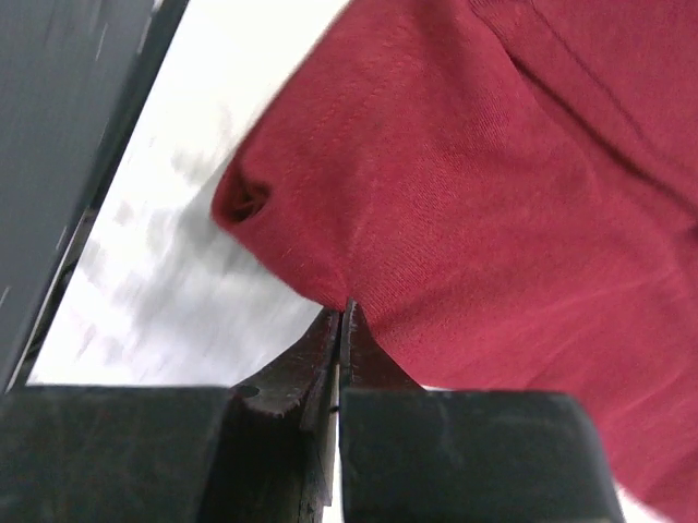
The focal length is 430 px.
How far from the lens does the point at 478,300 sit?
0.18 meters

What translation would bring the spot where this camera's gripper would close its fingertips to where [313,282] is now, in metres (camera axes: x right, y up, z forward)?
(-0.010, 0.010, 0.001)

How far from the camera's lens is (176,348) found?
160mm

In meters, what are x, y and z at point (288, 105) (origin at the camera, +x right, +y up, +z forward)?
(-0.021, 0.047, 0.130)

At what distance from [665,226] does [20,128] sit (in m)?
0.25

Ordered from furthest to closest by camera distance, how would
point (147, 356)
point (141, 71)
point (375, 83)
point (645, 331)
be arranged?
point (645, 331)
point (147, 356)
point (375, 83)
point (141, 71)

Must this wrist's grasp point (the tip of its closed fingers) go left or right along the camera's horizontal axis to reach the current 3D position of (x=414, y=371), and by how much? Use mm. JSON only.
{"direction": "right", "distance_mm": 29}

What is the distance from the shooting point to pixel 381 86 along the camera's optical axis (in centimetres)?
13.5

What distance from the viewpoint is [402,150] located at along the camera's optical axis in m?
0.15

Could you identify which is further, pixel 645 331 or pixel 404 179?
pixel 645 331

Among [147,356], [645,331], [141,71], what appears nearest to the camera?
[141,71]

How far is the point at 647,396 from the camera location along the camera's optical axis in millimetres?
251

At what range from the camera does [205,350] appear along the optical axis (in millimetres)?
164

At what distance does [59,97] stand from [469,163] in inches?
5.01

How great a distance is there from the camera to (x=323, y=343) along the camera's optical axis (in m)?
0.10

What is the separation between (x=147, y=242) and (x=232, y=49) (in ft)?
0.21

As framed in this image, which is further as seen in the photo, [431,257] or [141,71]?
[431,257]

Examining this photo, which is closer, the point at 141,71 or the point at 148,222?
the point at 141,71

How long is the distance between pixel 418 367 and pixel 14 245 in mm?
147

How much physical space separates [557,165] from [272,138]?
10.9 cm

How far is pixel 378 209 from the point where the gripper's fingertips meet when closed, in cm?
3.8

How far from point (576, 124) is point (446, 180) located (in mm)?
56

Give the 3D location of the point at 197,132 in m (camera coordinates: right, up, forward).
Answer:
(-0.047, 0.038, 0.126)

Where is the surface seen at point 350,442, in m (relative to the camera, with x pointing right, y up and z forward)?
(-0.001, -0.013, 0.031)

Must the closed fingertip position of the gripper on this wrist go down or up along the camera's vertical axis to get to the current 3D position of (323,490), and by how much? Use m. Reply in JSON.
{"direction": "down", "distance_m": 0.024}

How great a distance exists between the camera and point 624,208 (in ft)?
0.60

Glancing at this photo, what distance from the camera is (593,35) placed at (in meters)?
0.14
